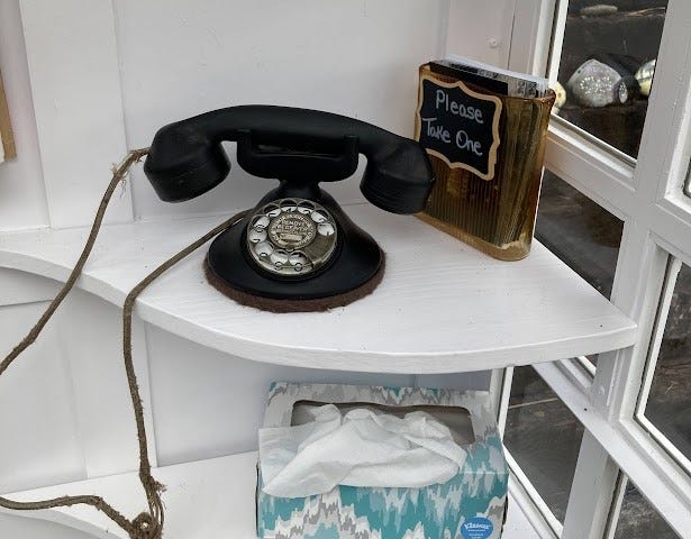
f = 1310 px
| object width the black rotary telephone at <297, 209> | 22.8cm |
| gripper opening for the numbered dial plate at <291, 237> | 7.4cm |
